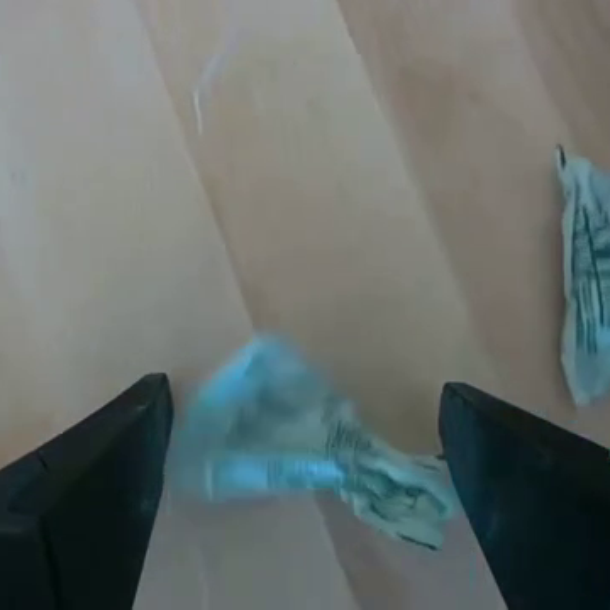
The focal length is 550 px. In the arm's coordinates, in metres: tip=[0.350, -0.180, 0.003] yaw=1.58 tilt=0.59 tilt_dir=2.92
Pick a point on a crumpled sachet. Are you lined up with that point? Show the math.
Crumpled sachet: pixel (304, 456)
Spot straight below the gripper: (307, 406)
Gap right in the picture ≈ -0.002 m
Gap up in the picture ≈ -0.010 m
Picture right, in the arm's axes = (cos(yaw), sin(yaw)) = (cos(1.58), sin(1.58)) = (-0.009, 1.000)
Picture up, in the arm's axes = (-sin(yaw), cos(yaw)) = (-1.000, -0.009)
Move = gap right × picture right + gap up × picture up = -0.002 × (-0.009, 1.000) + (-0.010) × (-1.000, -0.009) = (0.010, -0.002) m
Goal = tip + move = (0.350, -0.180) + (0.010, -0.002) = (0.360, -0.182) m
Distance to move = √(0.010² + (-0.002)²) = 0.010 m
Lined up (within 0.02 m)? 0.010 < 0.02, so yes
